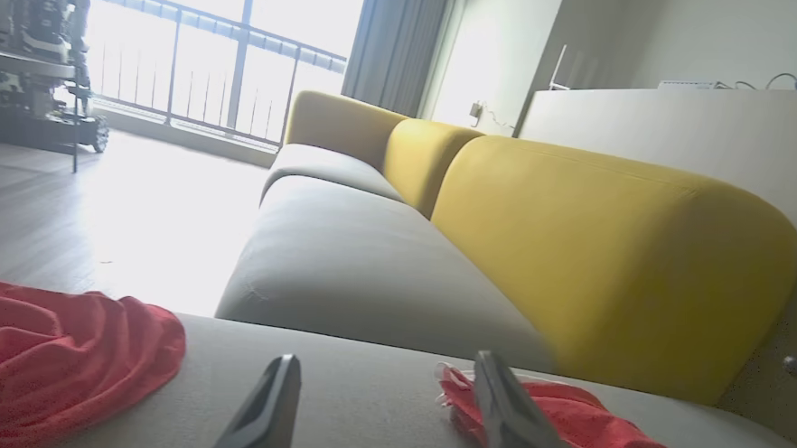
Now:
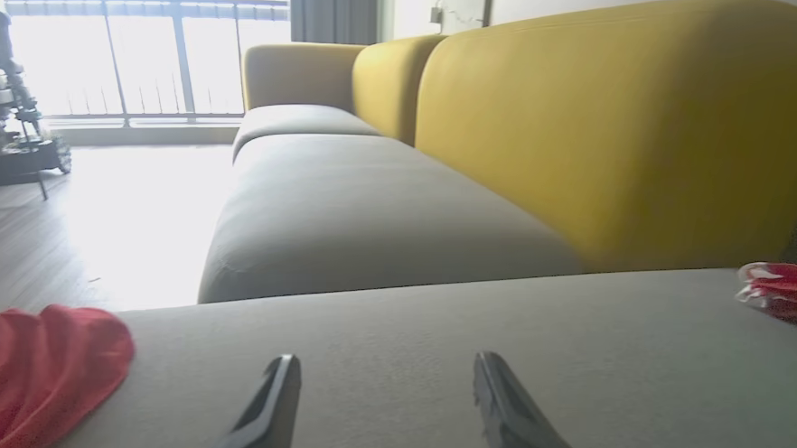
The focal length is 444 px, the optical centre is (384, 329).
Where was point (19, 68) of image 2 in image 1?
[85, 47]
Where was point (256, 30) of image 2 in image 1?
[311, 74]
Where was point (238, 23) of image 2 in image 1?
[297, 63]
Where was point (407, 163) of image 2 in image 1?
[423, 237]
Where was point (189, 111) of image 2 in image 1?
[229, 127]
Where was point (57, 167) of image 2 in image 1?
[92, 145]
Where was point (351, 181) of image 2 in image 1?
[372, 241]
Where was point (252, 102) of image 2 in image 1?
[291, 137]
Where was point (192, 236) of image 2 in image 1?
[206, 244]
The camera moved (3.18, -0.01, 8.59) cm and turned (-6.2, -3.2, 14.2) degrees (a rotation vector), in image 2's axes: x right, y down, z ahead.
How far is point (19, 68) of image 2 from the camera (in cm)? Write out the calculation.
Match in image 1: (85, 47)
Lens distortion: too large to triangulate
Estimated depth: about 218.6 cm
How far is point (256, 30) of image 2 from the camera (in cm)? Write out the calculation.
Match in image 1: (311, 74)
Lens distortion: small
Corrected for the turn = (311, 74) rotated by (6.2, 3.2, -14.2) degrees = (262, 35)
Parallax in x = 262 - 256 = 6 px, too small to triangulate
Estimated depth: about 330.1 cm
